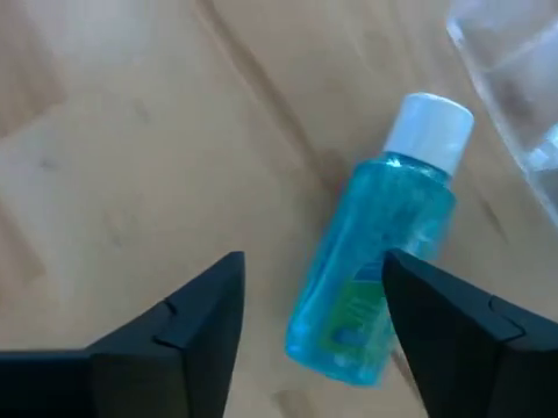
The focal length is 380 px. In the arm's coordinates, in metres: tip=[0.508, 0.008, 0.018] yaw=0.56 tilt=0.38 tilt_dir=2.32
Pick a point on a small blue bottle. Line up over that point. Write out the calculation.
Small blue bottle: pixel (398, 202)
Going straight down, the gripper lands at: (322, 267)
Gap right in the image ≈ 0.023 m
Gap up in the image ≈ 0.020 m
Image right, in the arm's axes = (cos(yaw), sin(yaw)) = (cos(0.56), sin(0.56)) = (0.847, 0.531)
Image up, in the arm's axes = (-sin(yaw), cos(yaw)) = (-0.531, 0.847)
Move = gap right * image right + gap up * image up = 0.023 * (0.847, 0.531) + 0.020 * (-0.531, 0.847) = (0.009, 0.029) m
New position = tip + move = (0.508, 0.008) + (0.009, 0.029) = (0.517, 0.037) m
Length of the move = sqrt(0.009^2 + 0.029^2) = 0.030 m
Already lined up (within 0.02 m)? 0.030 >= 0.02, so no
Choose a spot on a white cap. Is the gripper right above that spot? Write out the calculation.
White cap: pixel (429, 135)
Going straight down, the gripper lands at: (322, 267)
Gap right in the image ≈ 0.032 m
Gap up in the image ≈ 0.040 m
Image right, in the arm's axes = (cos(yaw), sin(yaw)) = (cos(0.56), sin(0.56)) = (0.847, 0.531)
Image up, in the arm's axes = (-sin(yaw), cos(yaw)) = (-0.531, 0.847)
Move = gap right * image right + gap up * image up = 0.032 * (0.847, 0.531) + 0.040 * (-0.531, 0.847) = (0.006, 0.051) m
New position = tip + move = (0.508, 0.008) + (0.006, 0.051) = (0.514, 0.059) m
Length of the move = sqrt(0.006^2 + 0.051^2) = 0.051 m
Lined up (within 0.02 m)? 0.051 >= 0.02, so no
